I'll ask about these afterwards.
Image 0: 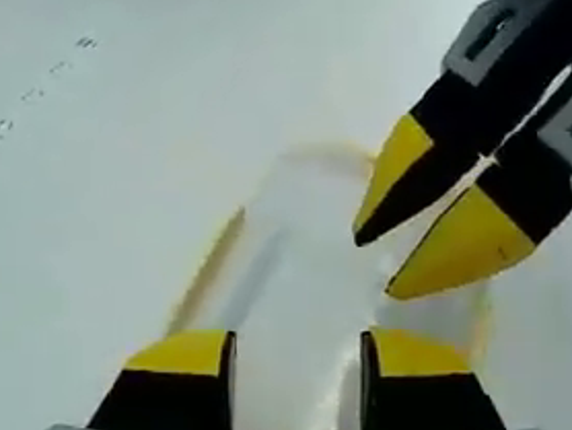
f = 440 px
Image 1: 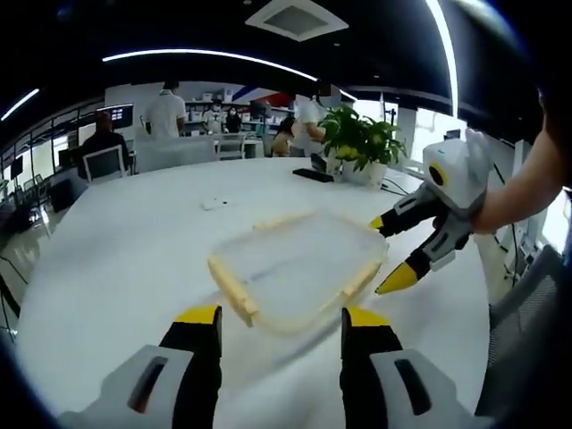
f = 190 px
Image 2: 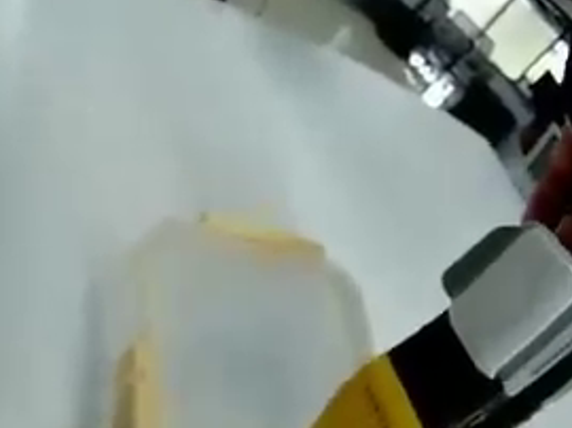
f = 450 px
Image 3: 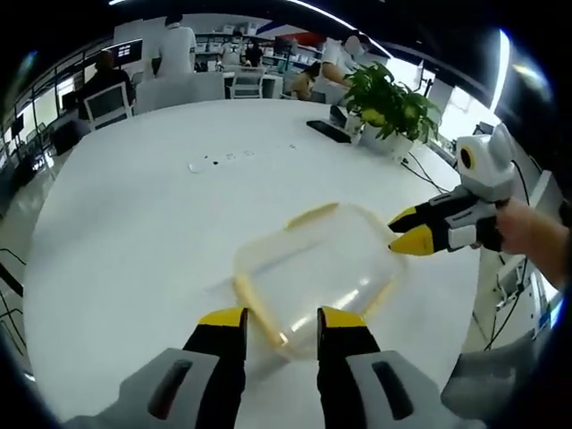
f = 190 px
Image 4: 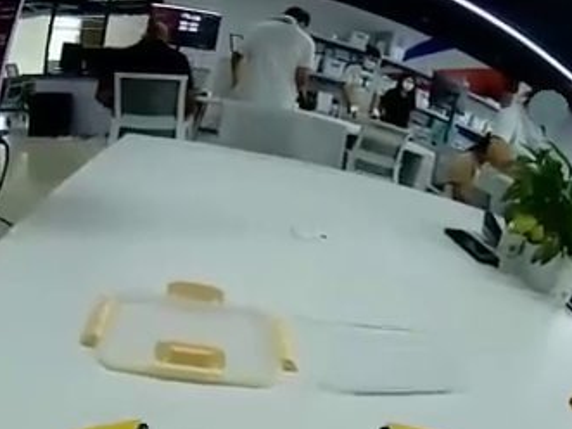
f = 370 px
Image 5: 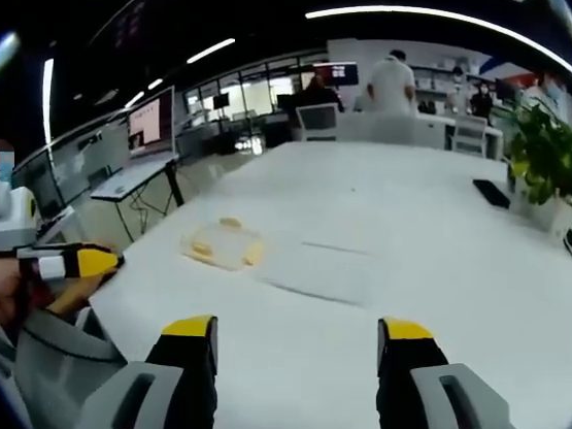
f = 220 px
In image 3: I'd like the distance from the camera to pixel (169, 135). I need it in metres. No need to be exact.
0.41 m

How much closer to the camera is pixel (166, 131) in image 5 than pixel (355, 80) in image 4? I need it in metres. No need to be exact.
4.46 m

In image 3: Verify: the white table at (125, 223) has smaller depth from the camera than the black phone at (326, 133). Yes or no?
yes

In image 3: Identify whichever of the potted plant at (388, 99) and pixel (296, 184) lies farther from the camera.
the potted plant at (388, 99)

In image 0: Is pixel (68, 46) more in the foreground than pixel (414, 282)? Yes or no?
no

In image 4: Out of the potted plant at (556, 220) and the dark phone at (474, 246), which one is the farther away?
the dark phone

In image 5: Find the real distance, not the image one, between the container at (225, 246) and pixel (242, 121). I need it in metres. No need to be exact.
5.16 m

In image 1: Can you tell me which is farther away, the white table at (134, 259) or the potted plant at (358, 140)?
the potted plant

